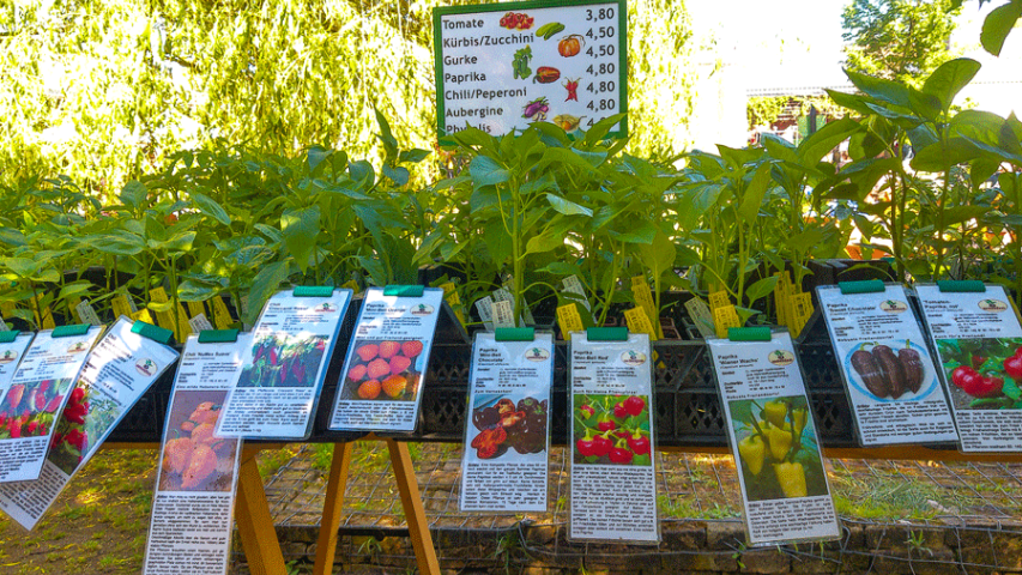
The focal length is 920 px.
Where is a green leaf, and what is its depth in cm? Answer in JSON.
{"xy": [950, 79], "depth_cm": 106.2}
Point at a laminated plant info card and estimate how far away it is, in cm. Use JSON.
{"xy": [774, 442], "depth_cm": 94.2}
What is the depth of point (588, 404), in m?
0.978
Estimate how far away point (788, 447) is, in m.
0.943
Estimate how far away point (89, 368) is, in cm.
108.3
